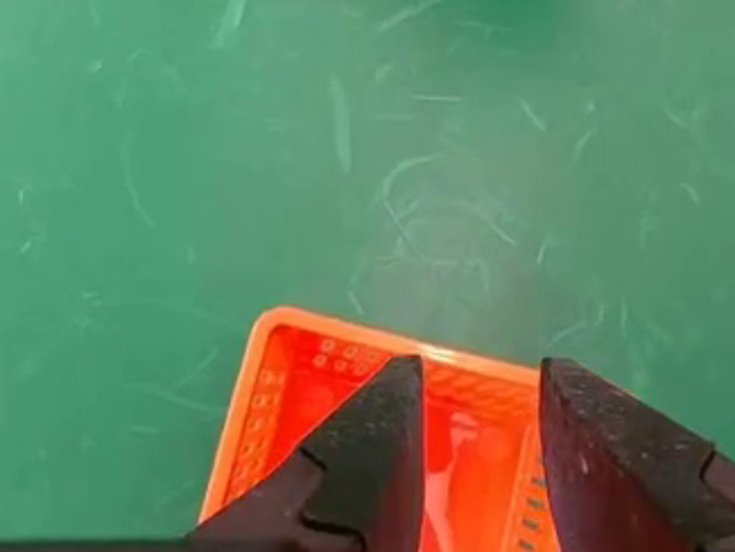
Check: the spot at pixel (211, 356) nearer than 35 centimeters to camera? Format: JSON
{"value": true}
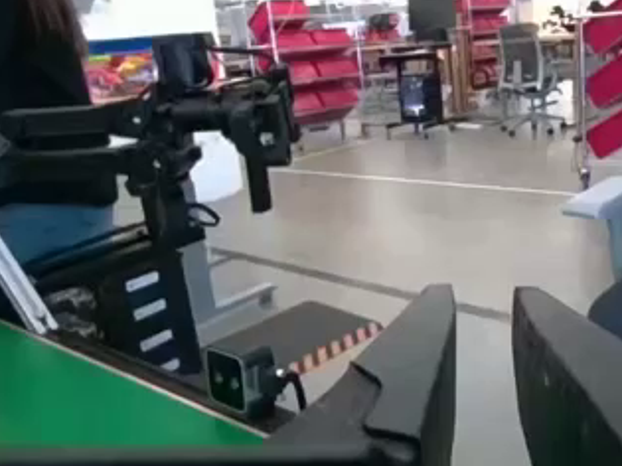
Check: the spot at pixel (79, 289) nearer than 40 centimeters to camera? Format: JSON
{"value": false}
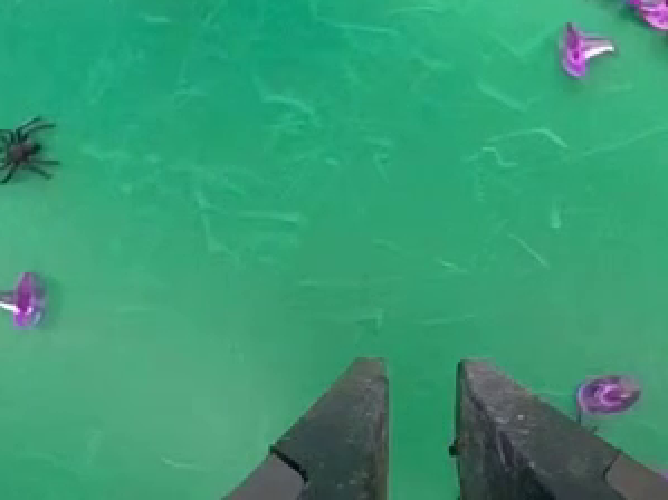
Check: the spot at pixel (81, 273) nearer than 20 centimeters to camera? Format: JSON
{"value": false}
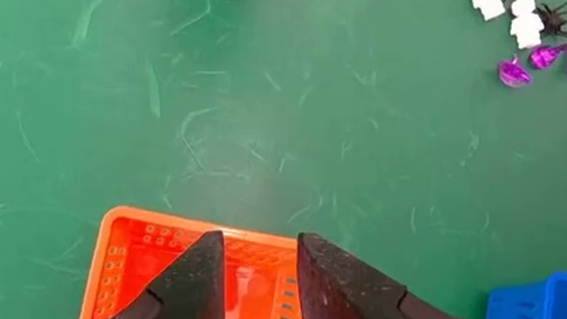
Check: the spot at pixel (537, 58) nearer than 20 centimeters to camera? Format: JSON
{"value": false}
